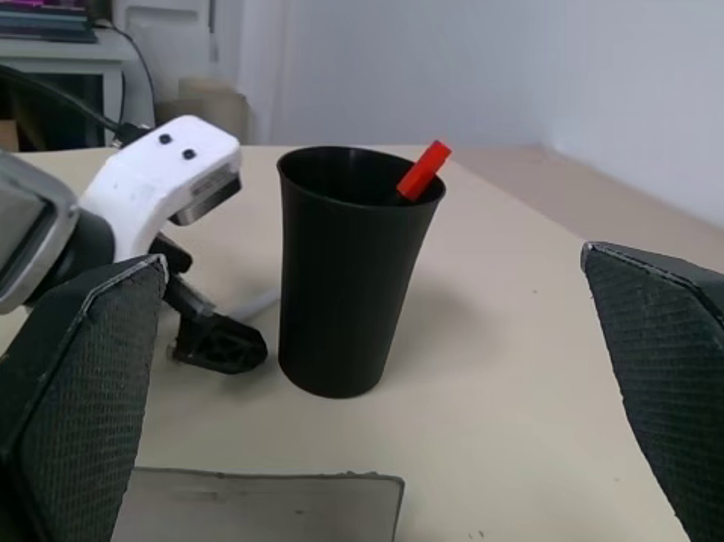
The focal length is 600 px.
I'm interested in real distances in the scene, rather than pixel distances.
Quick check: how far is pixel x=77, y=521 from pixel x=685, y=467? My estimate is 7.4cm.
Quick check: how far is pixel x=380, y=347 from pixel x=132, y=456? My estimate is 22.7cm.
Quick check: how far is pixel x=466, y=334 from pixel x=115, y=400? My estimate is 32.2cm.
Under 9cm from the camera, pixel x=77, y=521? yes
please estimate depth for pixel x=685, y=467 7.9cm from the camera.
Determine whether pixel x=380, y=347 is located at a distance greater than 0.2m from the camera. yes
